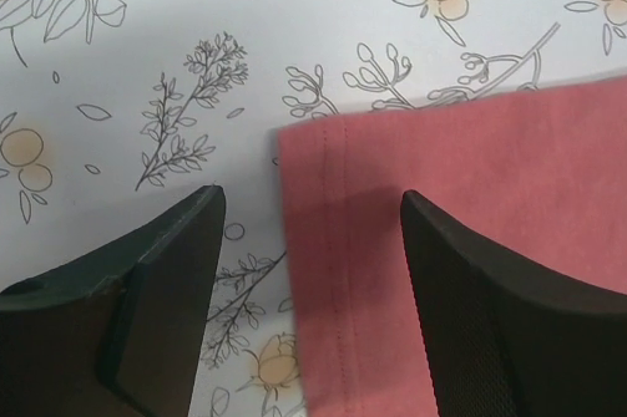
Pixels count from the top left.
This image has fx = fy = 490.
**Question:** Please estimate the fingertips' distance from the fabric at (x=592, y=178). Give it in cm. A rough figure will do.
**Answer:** 10

